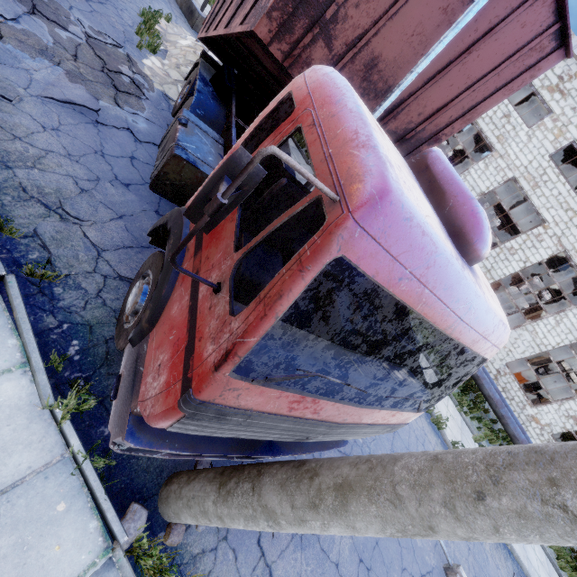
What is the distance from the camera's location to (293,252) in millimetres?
3285

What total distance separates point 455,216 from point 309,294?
6.22ft

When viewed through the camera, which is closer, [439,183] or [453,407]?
[439,183]

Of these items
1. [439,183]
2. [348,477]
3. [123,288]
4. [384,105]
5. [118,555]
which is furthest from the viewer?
[123,288]

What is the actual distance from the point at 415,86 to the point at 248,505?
530 cm

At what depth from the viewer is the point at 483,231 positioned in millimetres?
2170

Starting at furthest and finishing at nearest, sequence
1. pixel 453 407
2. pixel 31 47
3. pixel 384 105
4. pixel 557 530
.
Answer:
pixel 453 407 → pixel 31 47 → pixel 384 105 → pixel 557 530

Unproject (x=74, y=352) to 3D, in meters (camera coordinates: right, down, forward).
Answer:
(-2.48, 0.75, 3.35)

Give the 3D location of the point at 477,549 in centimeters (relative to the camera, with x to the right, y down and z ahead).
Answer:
(516, 712, 788)

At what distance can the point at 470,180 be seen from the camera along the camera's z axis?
52.4 ft

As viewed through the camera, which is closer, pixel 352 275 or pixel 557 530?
pixel 557 530

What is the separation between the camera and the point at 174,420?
6.09 ft

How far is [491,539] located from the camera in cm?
150

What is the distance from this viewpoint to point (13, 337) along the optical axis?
3025 millimetres

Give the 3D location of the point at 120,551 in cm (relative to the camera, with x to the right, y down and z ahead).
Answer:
(-160, 250, 274)

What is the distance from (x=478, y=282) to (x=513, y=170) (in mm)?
17235

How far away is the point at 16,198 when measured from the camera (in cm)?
370

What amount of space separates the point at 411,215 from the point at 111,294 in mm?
3993

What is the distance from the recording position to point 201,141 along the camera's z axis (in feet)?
15.4

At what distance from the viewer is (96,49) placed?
20.7ft

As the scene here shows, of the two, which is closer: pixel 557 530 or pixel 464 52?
pixel 557 530

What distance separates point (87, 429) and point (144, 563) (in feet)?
4.61

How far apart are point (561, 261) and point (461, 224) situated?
3667cm
